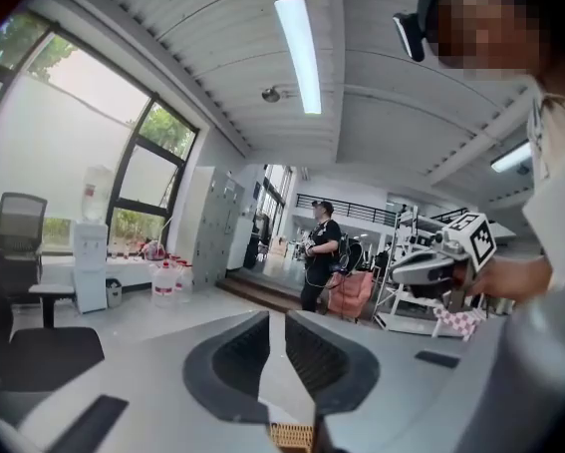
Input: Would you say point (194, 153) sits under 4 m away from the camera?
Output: yep
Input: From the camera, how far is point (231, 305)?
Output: It's 1.95 m away.
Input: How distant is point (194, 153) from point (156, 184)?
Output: 0.81 m or so.
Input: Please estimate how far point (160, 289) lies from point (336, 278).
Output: 2.36 m or so.
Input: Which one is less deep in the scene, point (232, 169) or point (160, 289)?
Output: That's point (160, 289).
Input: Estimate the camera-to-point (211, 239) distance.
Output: 2.18 m.
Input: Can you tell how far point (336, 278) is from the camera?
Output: About 2.16 m.
